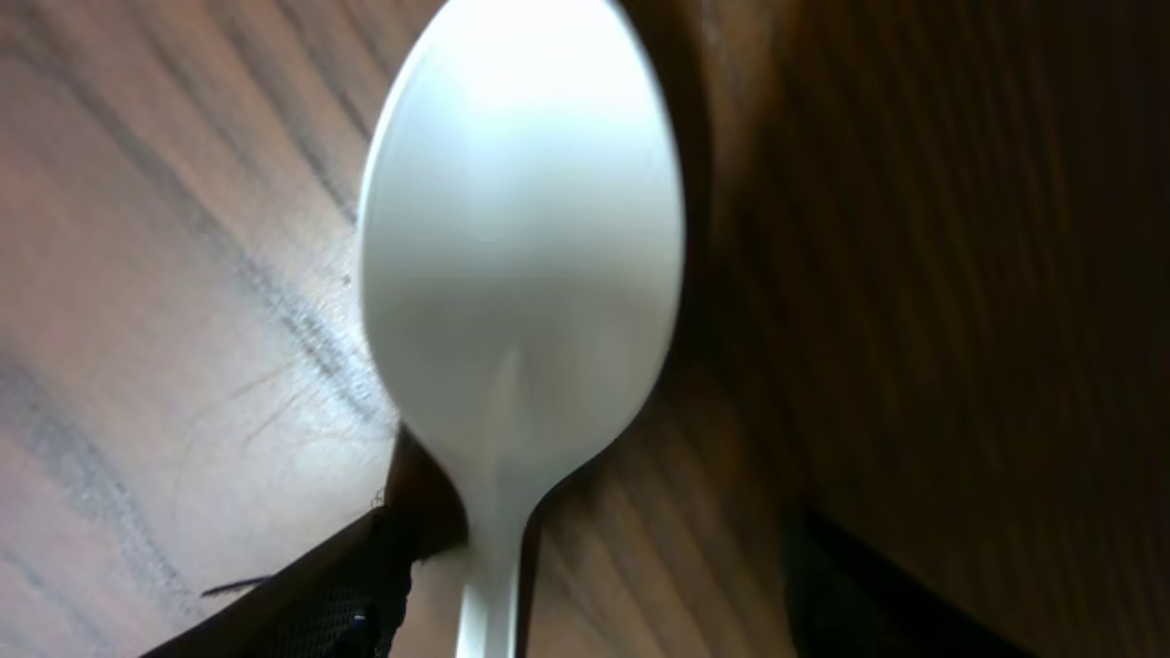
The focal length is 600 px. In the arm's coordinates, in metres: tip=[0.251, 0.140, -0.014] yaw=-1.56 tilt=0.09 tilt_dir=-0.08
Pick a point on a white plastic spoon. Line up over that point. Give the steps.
White plastic spoon: at (521, 189)
Going straight down, the gripper lands at: (583, 535)
Offset right in the picture ≈ -0.007 m
Offset up in the picture ≈ 0.056 m
Picture right, in the arm's axes = (cos(yaw), sin(yaw)) = (cos(-1.56), sin(-1.56)) = (0.011, -1.000)
Picture up, in the arm's axes = (-sin(yaw), cos(yaw)) = (1.000, 0.011)
Move = offset right × picture right + offset up × picture up = -0.007 × (0.011, -1.000) + 0.056 × (1.000, 0.011) = (0.056, 0.008) m
Goal = tip + move = (0.251, 0.140) + (0.056, 0.008) = (0.307, 0.148) m
Distance to move = √(0.056² + 0.008²) = 0.057 m
Lined up before moving (within 0.02 m)? 0.057 ≥ 0.02, so no
